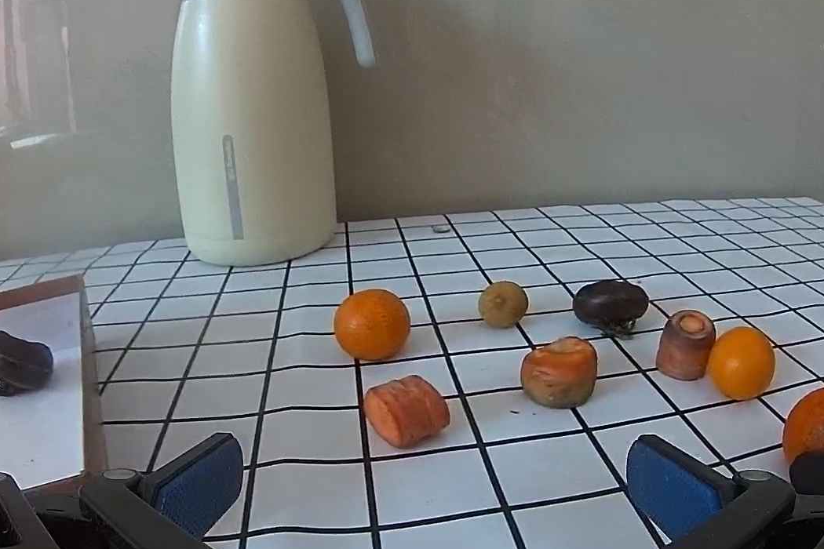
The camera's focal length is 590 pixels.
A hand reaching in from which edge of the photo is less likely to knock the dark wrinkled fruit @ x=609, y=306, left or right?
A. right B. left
B
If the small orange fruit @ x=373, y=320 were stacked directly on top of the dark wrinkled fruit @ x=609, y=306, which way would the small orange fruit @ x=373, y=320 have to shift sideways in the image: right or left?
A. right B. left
A
